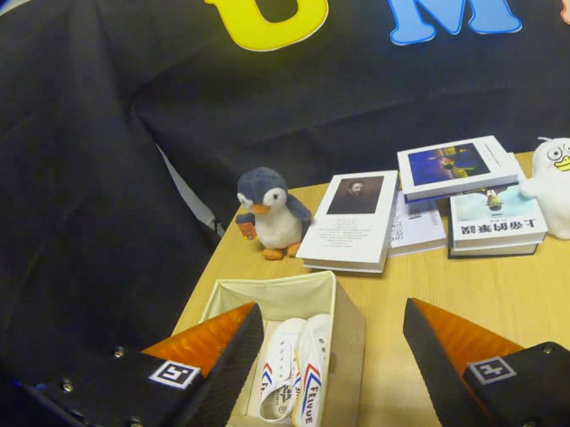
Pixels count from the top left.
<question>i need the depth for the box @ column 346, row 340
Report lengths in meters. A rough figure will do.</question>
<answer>0.31 m</answer>
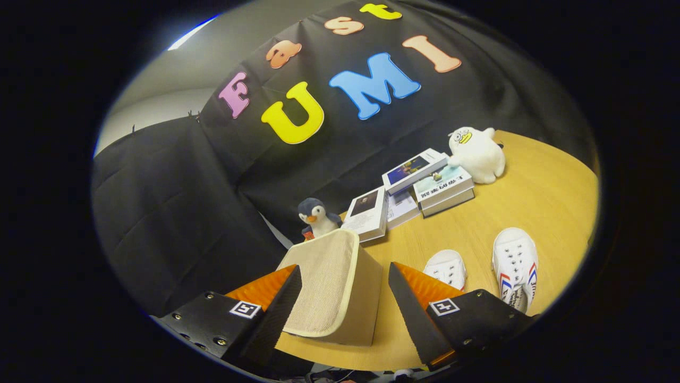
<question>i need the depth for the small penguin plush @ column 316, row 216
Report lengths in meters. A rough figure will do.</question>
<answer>0.61 m</answer>
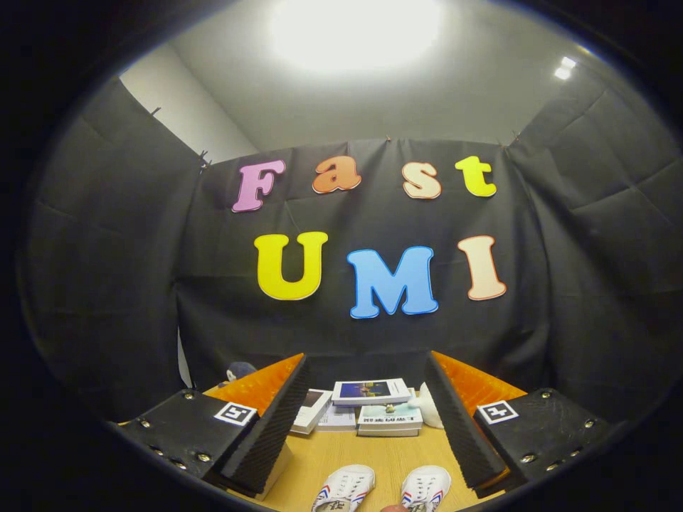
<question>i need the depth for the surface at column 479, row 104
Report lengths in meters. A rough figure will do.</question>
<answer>1.38 m</answer>
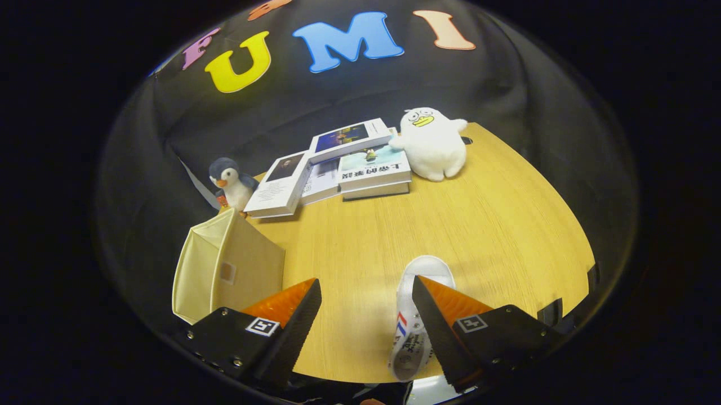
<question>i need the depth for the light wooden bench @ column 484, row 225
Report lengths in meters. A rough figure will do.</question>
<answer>0.31 m</answer>
